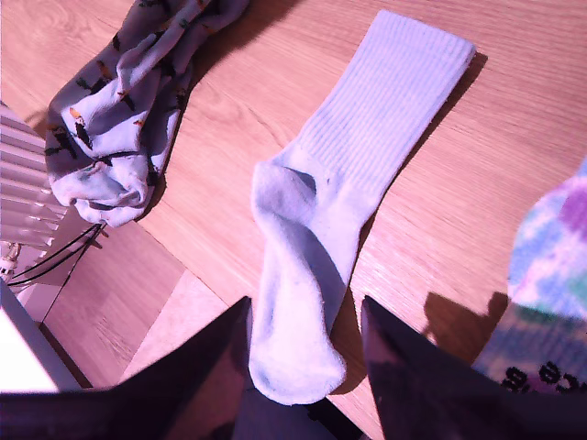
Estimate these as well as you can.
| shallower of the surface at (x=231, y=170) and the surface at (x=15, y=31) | the surface at (x=231, y=170) |
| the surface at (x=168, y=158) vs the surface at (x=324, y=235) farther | the surface at (x=168, y=158) |
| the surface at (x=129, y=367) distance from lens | 128 centimeters |
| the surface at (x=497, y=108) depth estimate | 23 centimeters |
